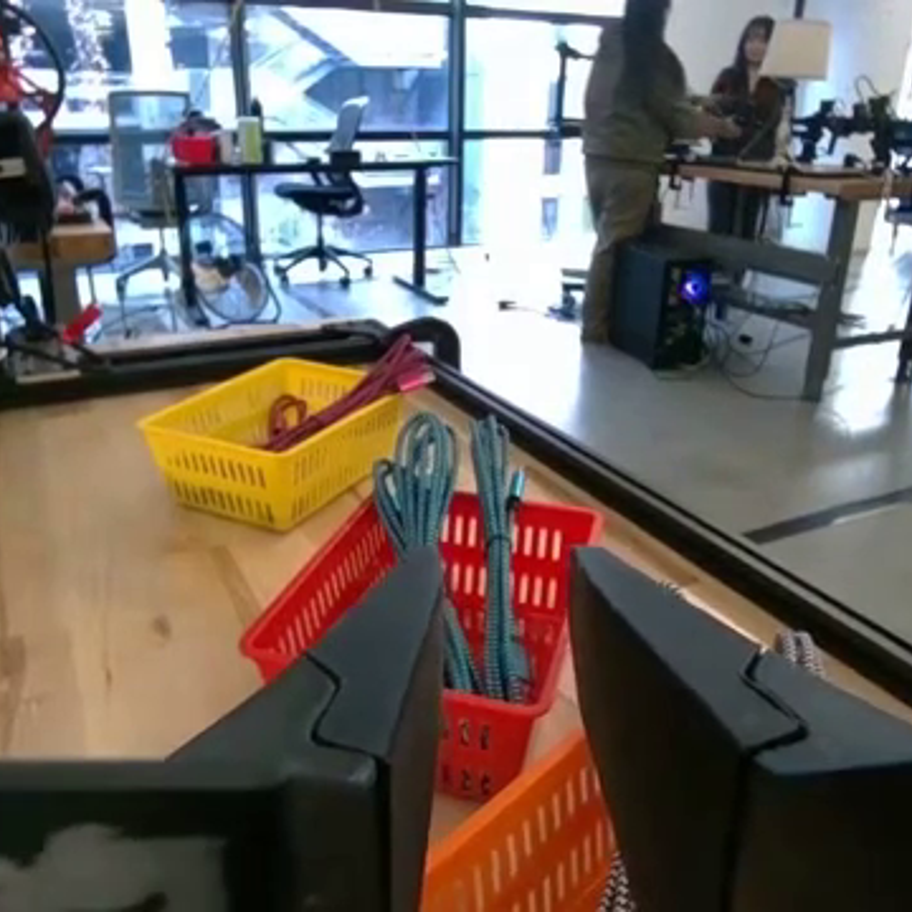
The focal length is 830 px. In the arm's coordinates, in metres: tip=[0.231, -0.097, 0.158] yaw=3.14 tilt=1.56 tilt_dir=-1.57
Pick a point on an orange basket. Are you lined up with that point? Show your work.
Orange basket: pixel (525, 860)
Spot straight below the gripper: below the image
Offset right in the image ≈ 0.010 m
Offset up in the image ≈ 0.075 m
Image right, in the arm's axes = (cos(yaw), sin(yaw)) = (cos(3.14), sin(3.14)) = (-1.000, 0.002)
Image up, in the arm's axes = (-sin(yaw), cos(yaw)) = (-0.002, -1.000)
Move = offset right × image right + offset up × image up = 0.010 × (-1.000, 0.002) + 0.075 × (-0.002, -1.000) = (-0.010, -0.075) m
New position = tip + move = (0.231, -0.097) + (-0.010, -0.075) = (0.221, -0.172) m
Length of the move = √((-0.010)² + (-0.075)²) = 0.076 m
Lined up (within 0.02 m)? 0.076 ≥ 0.02, so no
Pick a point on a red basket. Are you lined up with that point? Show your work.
Red basket: pixel (480, 751)
Spot straight below the gripper: below the image
Offset right in the image ≈ 0.000 m
Offset up in the image ≈ 0.128 m
Image right, in the arm's axes = (cos(yaw), sin(yaw)) = (cos(3.14), sin(3.14)) = (-1.000, 0.002)
Image up, in the arm's axes = (-sin(yaw), cos(yaw)) = (-0.002, -1.000)
Move = offset right × image right + offset up × image up = 0.000 × (-1.000, 0.002) + 0.128 × (-0.002, -1.000) = (0.000, -0.128) m
New position = tip + move = (0.231, -0.097) + (0.000, -0.128) = (0.231, -0.225) m
Length of the move = √(0.000² + (-0.128)²) = 0.128 m
Lined up (within 0.02 m)? 0.128 ≥ 0.02, so no
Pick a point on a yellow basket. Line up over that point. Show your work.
Yellow basket: pixel (254, 485)
Spot straight below the gripper: below the image
Offset right in the image ≈ -0.121 m
Offset up in the image ≈ 0.337 m
Image right, in the arm's axes = (cos(yaw), sin(yaw)) = (cos(3.14), sin(3.14)) = (-1.000, 0.002)
Image up, in the arm's axes = (-sin(yaw), cos(yaw)) = (-0.002, -1.000)
Move = offset right × image right + offset up × image up = -0.121 × (-1.000, 0.002) + 0.337 × (-0.002, -1.000) = (0.120, -0.337) m
New position = tip + move = (0.231, -0.097) + (0.120, -0.337) = (0.351, -0.434) m
Length of the move = √(0.120² + (-0.337)²) = 0.358 m
Already lined up (within 0.02 m)? 0.358 ≥ 0.02, so no
